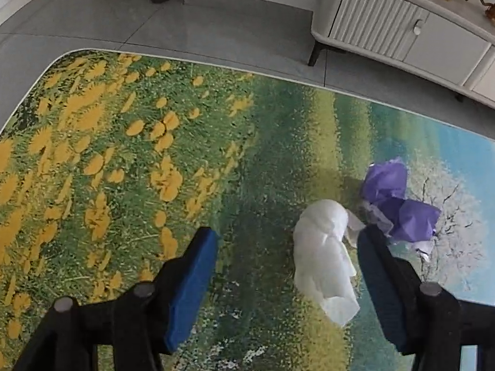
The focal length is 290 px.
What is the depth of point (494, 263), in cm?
19.2
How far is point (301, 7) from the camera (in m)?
1.14
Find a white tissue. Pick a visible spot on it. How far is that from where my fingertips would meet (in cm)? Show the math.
Where the fingertips would meet: pixel (287, 231), depth ≈ 13.1 cm
White tissue: pixel (325, 269), depth ≈ 14.0 cm
Forward = object depth − fingertip depth = 14.0 − 13.1 = 0.9 cm
Right of the fingertips ≈ 1.9 cm
Down from the fingertips ≈ 2.4 cm
Distance = √(forward² + right² + down²) = √(0.9² + 1.9² + 2.4²) = 3.2 cm
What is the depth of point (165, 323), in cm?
6.4
